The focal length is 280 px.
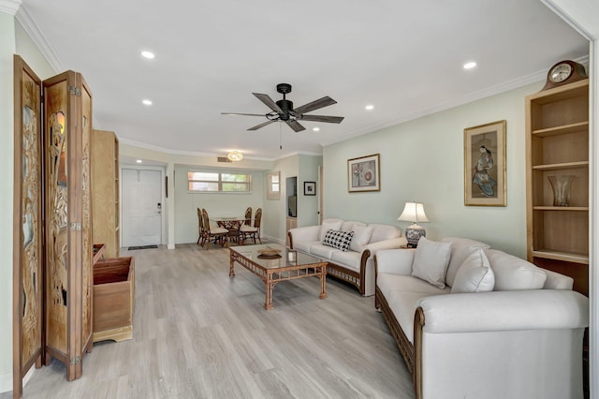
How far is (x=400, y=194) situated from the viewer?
448 centimetres

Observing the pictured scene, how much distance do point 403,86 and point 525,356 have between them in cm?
269

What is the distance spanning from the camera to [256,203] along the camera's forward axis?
9.08m

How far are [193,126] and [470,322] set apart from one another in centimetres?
469

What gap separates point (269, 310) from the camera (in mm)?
3178

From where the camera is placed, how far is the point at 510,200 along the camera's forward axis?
3131mm

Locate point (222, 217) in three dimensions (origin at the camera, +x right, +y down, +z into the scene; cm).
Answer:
(-222, 53, 810)

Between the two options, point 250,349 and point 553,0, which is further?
point 250,349

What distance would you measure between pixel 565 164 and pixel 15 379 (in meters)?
4.33

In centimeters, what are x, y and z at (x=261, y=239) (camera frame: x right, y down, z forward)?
(-117, 123, 871)

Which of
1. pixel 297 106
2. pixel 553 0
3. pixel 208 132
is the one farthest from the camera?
pixel 208 132

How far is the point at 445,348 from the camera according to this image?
161cm

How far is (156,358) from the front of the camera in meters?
2.23

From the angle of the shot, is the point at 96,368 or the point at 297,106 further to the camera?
the point at 297,106

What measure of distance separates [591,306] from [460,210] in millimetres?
2198

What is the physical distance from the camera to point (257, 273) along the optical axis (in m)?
3.50

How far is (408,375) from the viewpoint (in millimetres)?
2021

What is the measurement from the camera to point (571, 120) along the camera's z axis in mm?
2689

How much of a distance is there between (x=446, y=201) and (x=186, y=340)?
348 cm

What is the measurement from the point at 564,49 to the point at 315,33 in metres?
2.17

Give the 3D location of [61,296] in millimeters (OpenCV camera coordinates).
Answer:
(-1695, 689, 2002)

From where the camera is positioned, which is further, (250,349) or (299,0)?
(250,349)

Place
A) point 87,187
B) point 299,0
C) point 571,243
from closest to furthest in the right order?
point 299,0 → point 87,187 → point 571,243
